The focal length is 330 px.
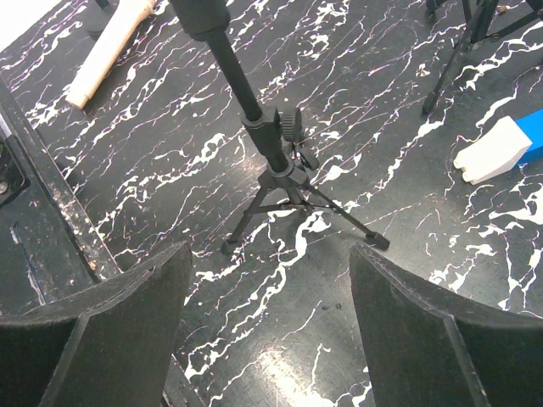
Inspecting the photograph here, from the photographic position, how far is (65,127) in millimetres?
513

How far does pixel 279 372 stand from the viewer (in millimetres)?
305

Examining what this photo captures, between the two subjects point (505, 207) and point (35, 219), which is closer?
point (505, 207)

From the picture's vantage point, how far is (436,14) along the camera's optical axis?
40.3 centimetres

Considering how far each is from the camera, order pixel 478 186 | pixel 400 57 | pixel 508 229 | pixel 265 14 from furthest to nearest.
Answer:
pixel 265 14
pixel 400 57
pixel 478 186
pixel 508 229

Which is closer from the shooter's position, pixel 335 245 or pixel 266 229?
pixel 335 245

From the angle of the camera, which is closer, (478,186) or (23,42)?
(478,186)

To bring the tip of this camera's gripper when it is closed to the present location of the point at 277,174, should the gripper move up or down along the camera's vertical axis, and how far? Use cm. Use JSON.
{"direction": "up", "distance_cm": 4.6}

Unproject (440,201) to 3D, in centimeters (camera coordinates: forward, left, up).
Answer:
(32.2, -16.4, 0.5)

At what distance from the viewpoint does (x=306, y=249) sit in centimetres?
34.0

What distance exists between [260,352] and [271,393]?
37 mm

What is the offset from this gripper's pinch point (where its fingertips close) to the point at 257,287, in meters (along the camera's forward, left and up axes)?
(0.191, 0.013, -0.062)

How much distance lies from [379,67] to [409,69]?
0.111 ft

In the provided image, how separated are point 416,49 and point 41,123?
56.6 centimetres

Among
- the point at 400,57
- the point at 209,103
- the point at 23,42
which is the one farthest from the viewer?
the point at 23,42

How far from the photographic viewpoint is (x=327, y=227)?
1.124ft

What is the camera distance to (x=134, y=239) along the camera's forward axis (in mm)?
402

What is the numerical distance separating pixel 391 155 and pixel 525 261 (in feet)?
0.503

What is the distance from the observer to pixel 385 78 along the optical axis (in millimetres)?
389

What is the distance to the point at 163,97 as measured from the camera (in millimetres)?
478

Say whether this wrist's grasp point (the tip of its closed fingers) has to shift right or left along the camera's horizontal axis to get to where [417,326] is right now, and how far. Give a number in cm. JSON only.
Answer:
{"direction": "right", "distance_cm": 3.7}

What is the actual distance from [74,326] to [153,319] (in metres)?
0.043

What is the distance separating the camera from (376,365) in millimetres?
110

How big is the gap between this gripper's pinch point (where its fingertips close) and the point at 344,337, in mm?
194

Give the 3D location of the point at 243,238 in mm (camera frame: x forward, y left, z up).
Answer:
(363, 30, -35)

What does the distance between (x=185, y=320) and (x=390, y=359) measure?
0.949 ft

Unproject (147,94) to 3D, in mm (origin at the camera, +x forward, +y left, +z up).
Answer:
(489, 185, 166)
